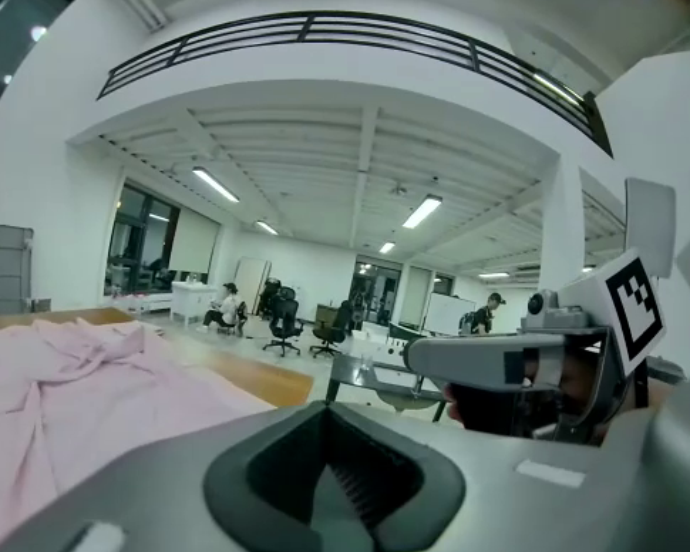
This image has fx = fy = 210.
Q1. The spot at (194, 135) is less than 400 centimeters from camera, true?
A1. yes

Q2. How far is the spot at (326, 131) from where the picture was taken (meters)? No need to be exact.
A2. approximately 2.00 meters

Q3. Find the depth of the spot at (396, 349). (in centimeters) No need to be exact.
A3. approximately 360 centimeters

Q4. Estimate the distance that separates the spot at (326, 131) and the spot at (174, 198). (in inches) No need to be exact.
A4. approximately 151 inches

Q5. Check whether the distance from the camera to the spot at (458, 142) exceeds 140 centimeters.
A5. yes

